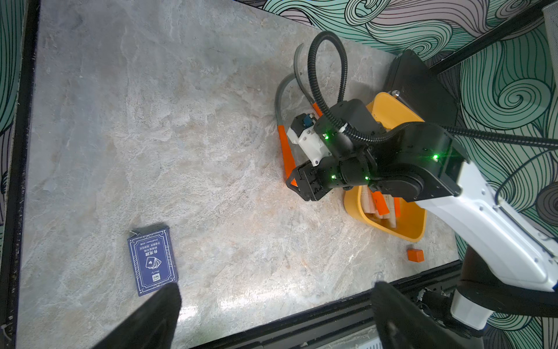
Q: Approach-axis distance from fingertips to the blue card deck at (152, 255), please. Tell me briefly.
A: It's 18.0 centimetres.
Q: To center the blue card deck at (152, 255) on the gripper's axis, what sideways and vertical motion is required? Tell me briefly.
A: It's 20.9 centimetres left and 17.2 centimetres down.
